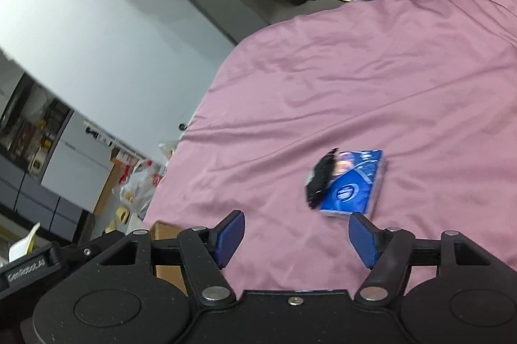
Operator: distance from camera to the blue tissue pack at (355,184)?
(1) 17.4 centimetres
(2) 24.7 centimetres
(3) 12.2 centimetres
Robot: 2
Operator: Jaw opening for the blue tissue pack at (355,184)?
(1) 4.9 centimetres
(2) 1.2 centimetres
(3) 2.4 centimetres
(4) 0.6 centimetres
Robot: 1
